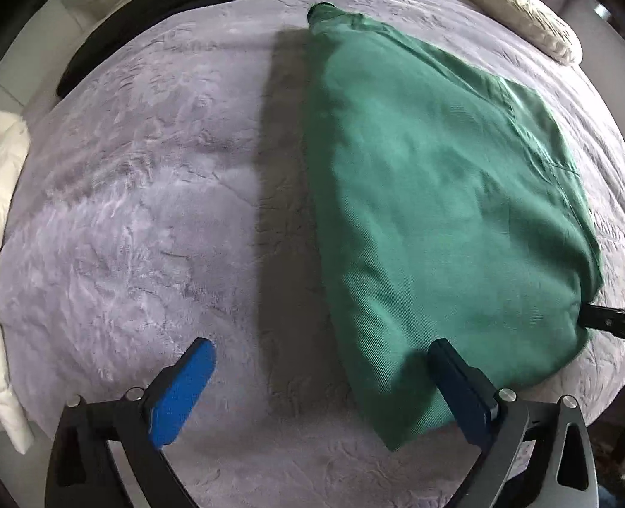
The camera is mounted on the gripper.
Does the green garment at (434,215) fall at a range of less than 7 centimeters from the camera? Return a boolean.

false

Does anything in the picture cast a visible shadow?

Yes, there is a soft shadow on the bedspread along the left side of the green cloth.

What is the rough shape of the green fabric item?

It is roughly a four-sided shape with uneven, slightly curved edges.

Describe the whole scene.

A green piece of cloth lies on a soft, pale purple-grey bedspread. Dark gripper jaws with blue inner pads reach in from the bottom, and another dark gripper-like part touches the cloth at the right edge. Light-coloured cushions or bedding are partly visible around the sides.

